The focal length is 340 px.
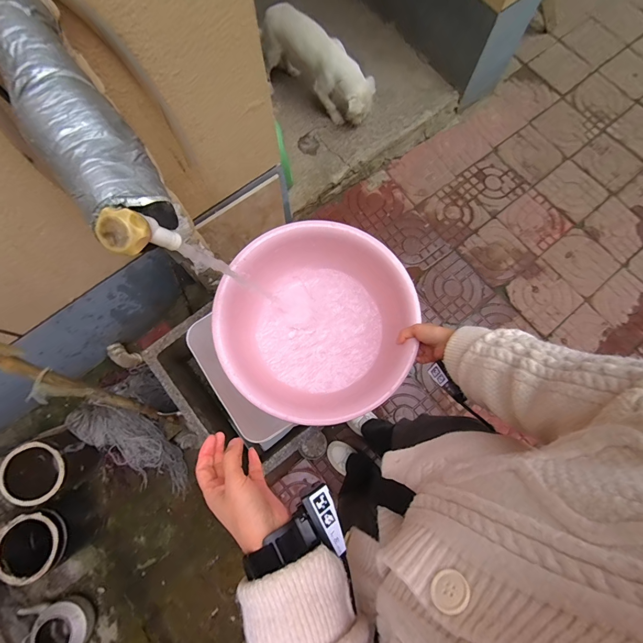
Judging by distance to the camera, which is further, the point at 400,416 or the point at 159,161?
the point at 400,416

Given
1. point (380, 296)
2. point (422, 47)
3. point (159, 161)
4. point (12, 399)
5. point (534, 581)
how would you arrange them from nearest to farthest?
point (534, 581) < point (380, 296) < point (159, 161) < point (12, 399) < point (422, 47)

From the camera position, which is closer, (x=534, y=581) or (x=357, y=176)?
(x=534, y=581)

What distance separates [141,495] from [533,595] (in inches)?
51.76

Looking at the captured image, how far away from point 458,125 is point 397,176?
395mm

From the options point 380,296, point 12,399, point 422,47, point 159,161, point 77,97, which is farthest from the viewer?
point 422,47

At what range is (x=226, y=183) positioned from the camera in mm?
954

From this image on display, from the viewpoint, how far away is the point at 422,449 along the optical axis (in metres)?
0.46

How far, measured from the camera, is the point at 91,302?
981 millimetres

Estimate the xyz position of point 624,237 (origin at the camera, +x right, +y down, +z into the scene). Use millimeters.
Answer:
(1327, -365, 1490)

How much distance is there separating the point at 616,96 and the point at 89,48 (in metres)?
2.31

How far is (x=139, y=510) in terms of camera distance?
46.09 inches

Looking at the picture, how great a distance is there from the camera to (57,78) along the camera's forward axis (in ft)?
1.14

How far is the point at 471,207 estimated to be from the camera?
1.51 m

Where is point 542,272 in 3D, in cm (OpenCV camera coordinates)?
(92.8, -20.6, 143.3)

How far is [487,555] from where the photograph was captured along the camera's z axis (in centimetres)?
22.7

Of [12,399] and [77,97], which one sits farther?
[12,399]

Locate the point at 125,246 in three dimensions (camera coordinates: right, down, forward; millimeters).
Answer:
(-191, -73, 331)

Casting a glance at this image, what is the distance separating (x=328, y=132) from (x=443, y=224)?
63.3cm

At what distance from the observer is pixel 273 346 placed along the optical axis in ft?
2.40

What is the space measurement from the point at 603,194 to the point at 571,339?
2.422ft

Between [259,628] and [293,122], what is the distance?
5.298 feet

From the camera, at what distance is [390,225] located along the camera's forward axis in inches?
58.38
